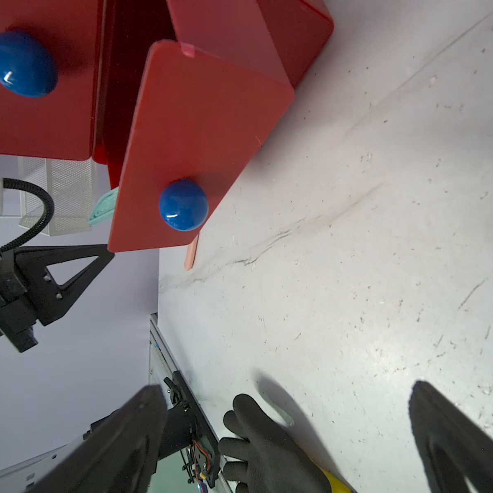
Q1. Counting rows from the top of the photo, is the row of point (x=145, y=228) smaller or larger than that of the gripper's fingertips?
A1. Smaller.

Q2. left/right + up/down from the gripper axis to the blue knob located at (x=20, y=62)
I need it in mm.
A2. Left: 142 millimetres, up: 101 millimetres.

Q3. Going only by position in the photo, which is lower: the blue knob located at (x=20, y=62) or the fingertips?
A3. The fingertips.

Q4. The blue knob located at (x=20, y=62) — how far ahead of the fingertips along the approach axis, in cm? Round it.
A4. Around 11 centimetres.

